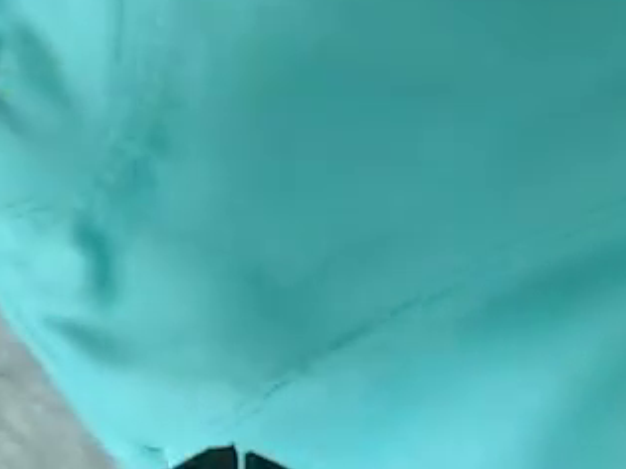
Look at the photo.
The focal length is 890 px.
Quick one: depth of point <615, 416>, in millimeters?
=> 148 mm
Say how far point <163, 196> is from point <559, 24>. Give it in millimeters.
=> 71 mm
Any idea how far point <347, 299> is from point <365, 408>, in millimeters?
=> 19 mm
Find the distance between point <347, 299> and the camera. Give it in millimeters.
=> 154 mm
